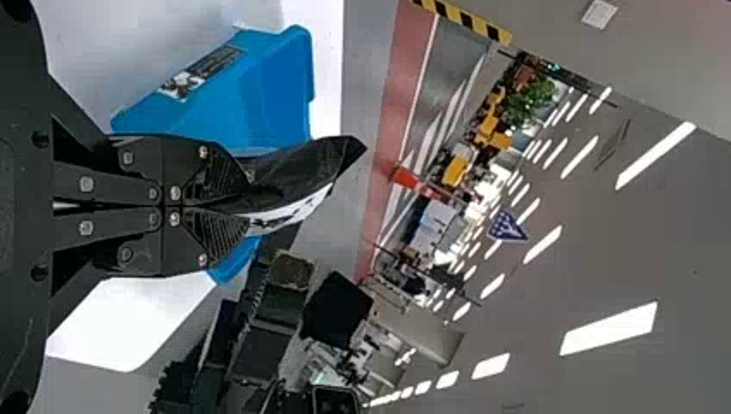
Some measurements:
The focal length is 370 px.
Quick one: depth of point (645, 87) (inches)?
80.5 in.
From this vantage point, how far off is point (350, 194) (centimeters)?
392.0 cm.
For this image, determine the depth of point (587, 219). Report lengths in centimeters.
483.4 cm.
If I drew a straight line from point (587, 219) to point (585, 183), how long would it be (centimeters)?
105.1 cm.
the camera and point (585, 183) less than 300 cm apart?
Nope.
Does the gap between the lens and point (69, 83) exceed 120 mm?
Yep.
